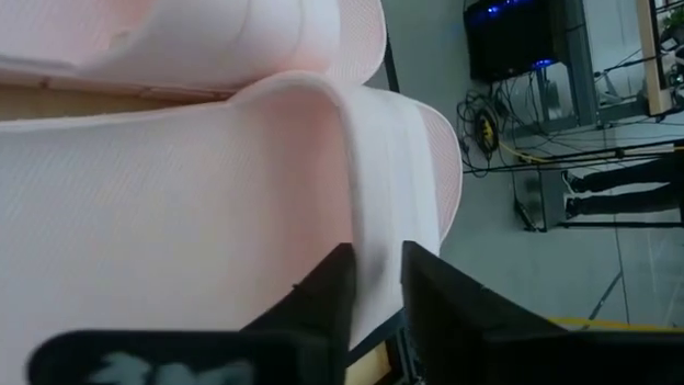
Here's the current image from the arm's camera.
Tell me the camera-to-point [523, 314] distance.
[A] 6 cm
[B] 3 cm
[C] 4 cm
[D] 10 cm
[A] 6 cm
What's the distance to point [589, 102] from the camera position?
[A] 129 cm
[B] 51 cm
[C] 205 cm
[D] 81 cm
[C] 205 cm
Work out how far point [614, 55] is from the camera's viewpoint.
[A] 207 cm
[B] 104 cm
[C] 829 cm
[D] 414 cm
[A] 207 cm
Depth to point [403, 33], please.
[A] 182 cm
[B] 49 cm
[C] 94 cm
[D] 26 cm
[A] 182 cm
